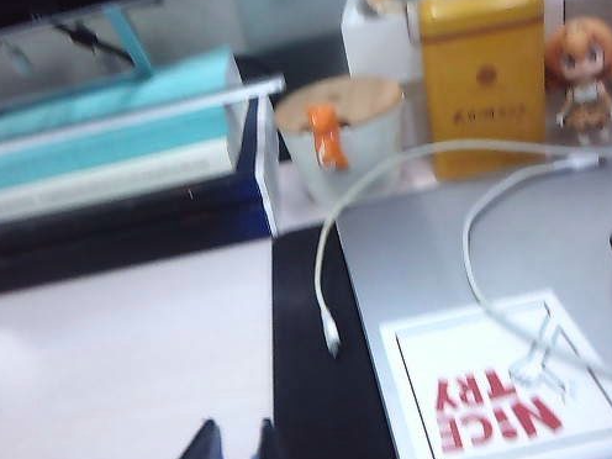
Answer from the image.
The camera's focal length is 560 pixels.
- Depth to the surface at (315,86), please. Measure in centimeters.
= 47.7
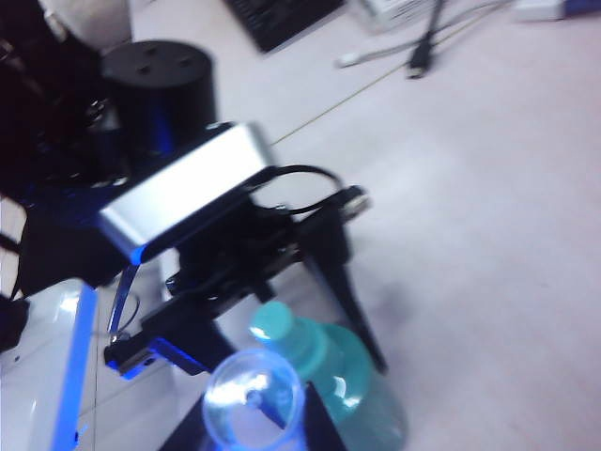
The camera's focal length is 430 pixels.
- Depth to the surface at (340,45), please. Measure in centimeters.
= 51.5
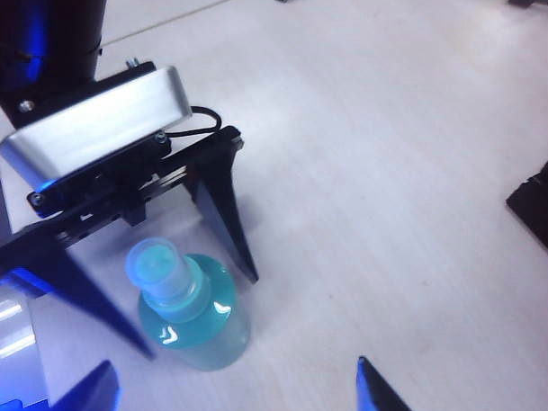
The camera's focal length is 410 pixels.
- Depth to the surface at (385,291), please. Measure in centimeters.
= 26.9
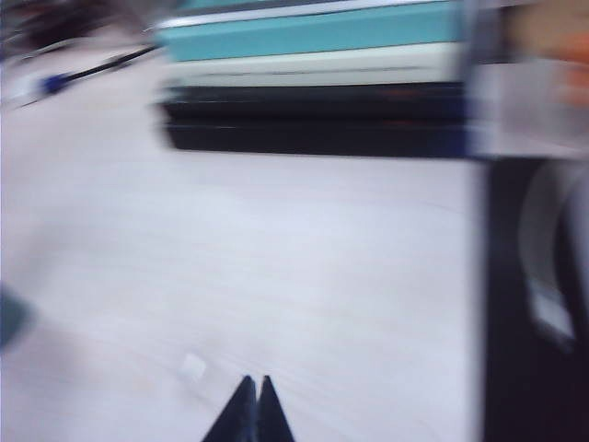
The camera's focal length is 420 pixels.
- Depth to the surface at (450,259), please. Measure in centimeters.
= 28.0
